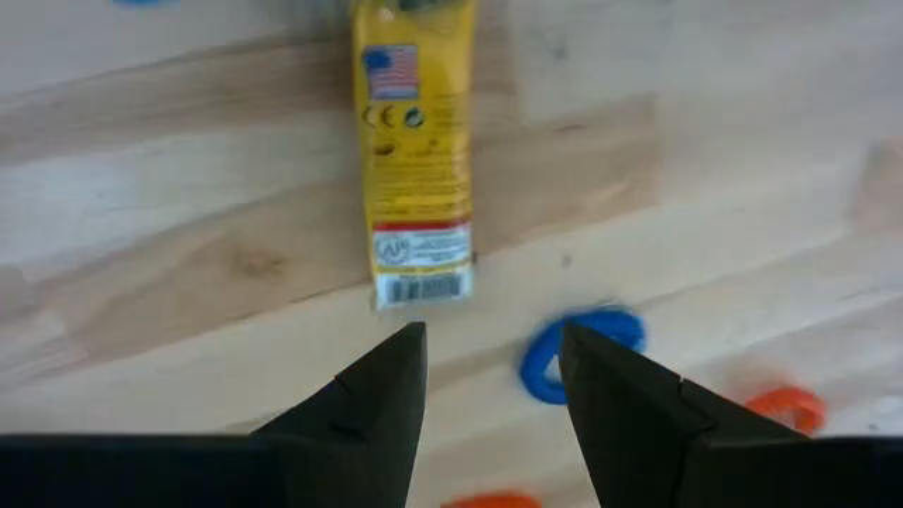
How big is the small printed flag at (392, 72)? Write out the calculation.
Actual size ≈ 1.3 cm
Opposite edges: (367, 72), (416, 72)
Size in the image = 416 − 367 = 49 px
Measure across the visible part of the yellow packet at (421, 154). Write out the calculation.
Actual size ≈ 3.1 cm
Opposite edges: (361, 154), (469, 154)
Size in the image = 469 − 361 = 108 px
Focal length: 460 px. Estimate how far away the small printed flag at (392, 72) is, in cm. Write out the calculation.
Depth = focal length × actual size ÷ size in the image = 460 × 1.3 ÷ 49 = 12.2 cm
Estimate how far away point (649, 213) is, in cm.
17.8
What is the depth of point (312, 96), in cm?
13.6
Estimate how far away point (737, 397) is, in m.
0.24
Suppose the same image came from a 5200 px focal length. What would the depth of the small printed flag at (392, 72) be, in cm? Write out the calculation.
Depth = focal length × actual size ÷ size in the image = 5200 × 1.3 ÷ 49 = 138.0 cm
